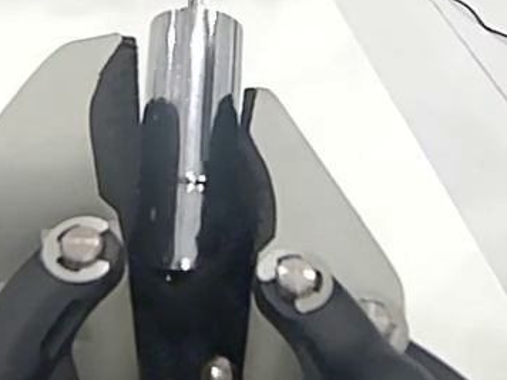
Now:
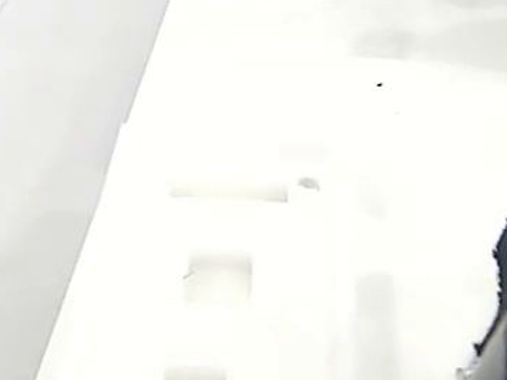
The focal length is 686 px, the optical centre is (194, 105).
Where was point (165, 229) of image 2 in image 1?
out of view
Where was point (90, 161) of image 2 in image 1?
out of view
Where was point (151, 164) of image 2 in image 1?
out of view
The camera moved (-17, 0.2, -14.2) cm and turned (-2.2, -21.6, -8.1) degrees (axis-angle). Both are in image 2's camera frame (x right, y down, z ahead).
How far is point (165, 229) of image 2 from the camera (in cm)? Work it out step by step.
In image 1: out of view, so can't triangulate
Depth ≈ 54.2 cm
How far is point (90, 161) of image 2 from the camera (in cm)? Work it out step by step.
In image 1: out of view, so can't triangulate
Depth ≈ 144.0 cm
